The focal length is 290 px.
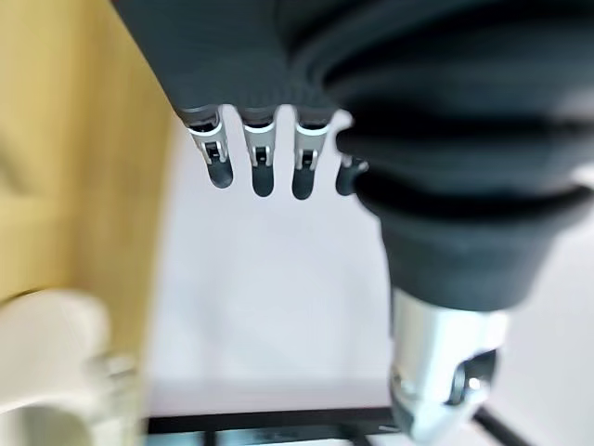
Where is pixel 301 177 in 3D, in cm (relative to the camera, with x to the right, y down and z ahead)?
(-0.2, -4.1, 18.6)

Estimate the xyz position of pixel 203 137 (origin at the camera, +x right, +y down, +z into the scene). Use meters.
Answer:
(-0.047, -0.049, 0.136)

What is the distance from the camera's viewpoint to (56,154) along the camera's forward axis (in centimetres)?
17.9

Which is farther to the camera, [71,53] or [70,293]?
[70,293]

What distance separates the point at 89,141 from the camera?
0.605ft

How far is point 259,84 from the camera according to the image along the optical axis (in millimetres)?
65

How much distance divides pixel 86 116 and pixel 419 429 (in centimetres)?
23.9

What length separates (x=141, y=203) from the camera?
7.62 inches

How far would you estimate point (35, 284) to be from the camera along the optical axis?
19.5 cm

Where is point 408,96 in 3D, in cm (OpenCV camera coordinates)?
(1.6, -2.2, 4.4)

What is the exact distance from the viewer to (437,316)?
0.182 ft

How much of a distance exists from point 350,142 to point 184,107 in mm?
45

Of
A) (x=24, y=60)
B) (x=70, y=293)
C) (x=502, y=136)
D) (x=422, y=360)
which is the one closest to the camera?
(x=502, y=136)

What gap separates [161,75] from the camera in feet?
0.21

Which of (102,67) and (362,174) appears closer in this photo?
(362,174)

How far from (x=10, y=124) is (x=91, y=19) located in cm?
7.9

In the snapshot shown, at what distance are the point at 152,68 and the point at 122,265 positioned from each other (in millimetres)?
178

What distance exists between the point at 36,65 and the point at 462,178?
23.8 centimetres

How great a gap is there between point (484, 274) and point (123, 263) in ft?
0.72

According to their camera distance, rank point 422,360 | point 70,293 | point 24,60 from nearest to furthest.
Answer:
point 422,360 < point 24,60 < point 70,293

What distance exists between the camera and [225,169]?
18.1cm

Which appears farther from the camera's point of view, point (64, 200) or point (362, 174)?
point (64, 200)

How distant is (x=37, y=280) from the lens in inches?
7.72
